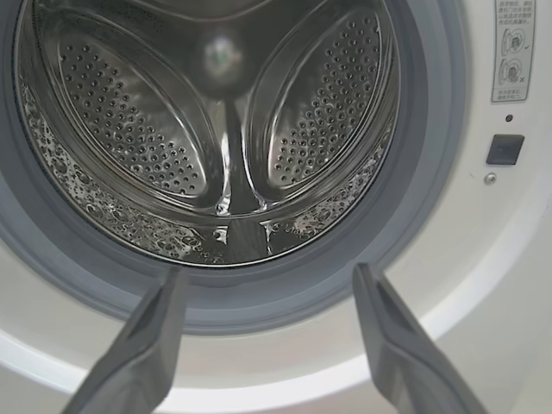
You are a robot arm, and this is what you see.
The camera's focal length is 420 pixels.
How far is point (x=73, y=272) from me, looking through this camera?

28.8 cm

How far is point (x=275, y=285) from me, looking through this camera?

33.0 cm

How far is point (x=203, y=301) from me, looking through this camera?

32.6 cm

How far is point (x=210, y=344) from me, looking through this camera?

33.4 cm

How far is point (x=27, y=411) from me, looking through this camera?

31.8 cm

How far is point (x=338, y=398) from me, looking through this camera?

35.0 cm

